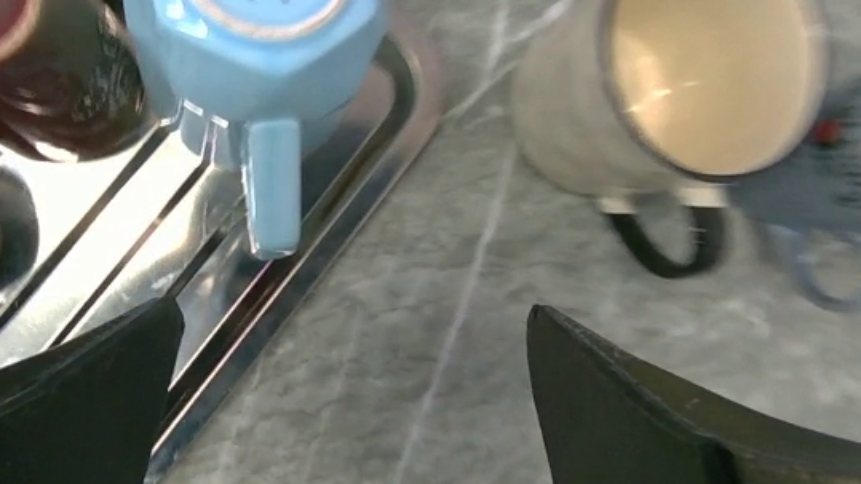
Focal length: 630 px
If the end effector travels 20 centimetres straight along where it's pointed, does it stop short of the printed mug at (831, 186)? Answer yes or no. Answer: No.
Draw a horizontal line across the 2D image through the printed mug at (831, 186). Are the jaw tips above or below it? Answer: Below.
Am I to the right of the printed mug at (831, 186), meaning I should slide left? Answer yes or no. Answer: No.
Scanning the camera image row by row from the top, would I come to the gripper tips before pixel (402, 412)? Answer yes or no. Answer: Yes.
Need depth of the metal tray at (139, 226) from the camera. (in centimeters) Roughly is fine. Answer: About 25 centimetres.
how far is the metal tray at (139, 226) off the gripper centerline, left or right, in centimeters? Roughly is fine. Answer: 9 centimetres left.
